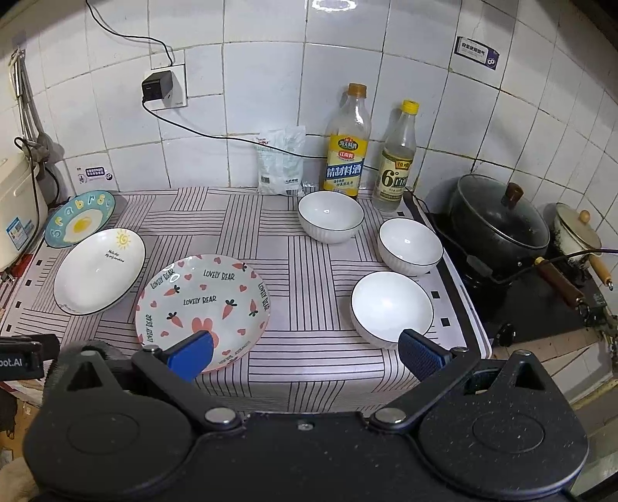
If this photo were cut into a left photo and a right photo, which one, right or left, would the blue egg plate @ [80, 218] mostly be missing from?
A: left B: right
B: right
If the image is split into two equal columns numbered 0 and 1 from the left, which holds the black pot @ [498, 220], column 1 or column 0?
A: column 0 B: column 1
B: column 1
